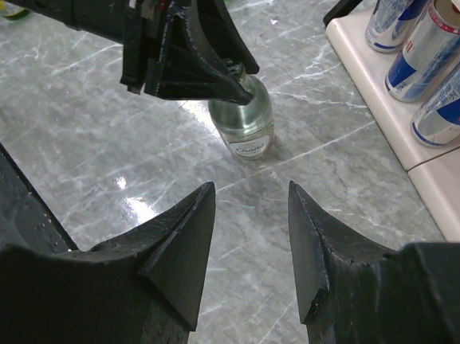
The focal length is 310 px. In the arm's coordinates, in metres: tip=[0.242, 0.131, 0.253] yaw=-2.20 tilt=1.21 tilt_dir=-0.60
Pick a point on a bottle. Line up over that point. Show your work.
Bottle: pixel (245, 127)
Where the gripper would land: (276, 232)
Error right in the picture ≈ -0.021 m
Error up in the picture ≈ 0.087 m
Picture right, in the arm's axes = (cos(yaw), sin(yaw)) = (cos(-2.20), sin(-2.20)) = (-0.589, -0.808)
Picture up, in the arm's axes = (-sin(yaw), cos(yaw)) = (0.808, -0.589)
Move = error right * picture right + error up * picture up = -0.021 * (-0.589, -0.808) + 0.087 * (0.808, -0.589) = (0.083, -0.034) m
Target = tip + move = (0.242, 0.131) + (0.083, -0.034) = (0.325, 0.097) m
Distance to move = sqrt(0.083^2 + (-0.034)^2) = 0.090 m
Lined up before the move (within 0.02 m)? 0.090 >= 0.02, so no
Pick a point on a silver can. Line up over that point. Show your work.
Silver can: pixel (442, 33)
Where the gripper would land: (276, 232)
Error right in the picture ≈ 0.162 m
Error up in the picture ≈ 0.164 m
Picture right, in the arm's axes = (cos(yaw), sin(yaw)) = (cos(-2.20), sin(-2.20)) = (-0.589, -0.808)
Picture up, in the arm's axes = (-sin(yaw), cos(yaw)) = (0.808, -0.589)
Move = error right * picture right + error up * picture up = 0.162 * (-0.589, -0.808) + 0.164 * (0.808, -0.589) = (0.037, -0.227) m
Target = tip + move = (0.242, 0.131) + (0.037, -0.227) = (0.279, -0.096) m
Distance to move = sqrt(0.037^2 + (-0.227)^2) = 0.230 m
Lined up before the move (within 0.02 m)? 0.230 >= 0.02, so no
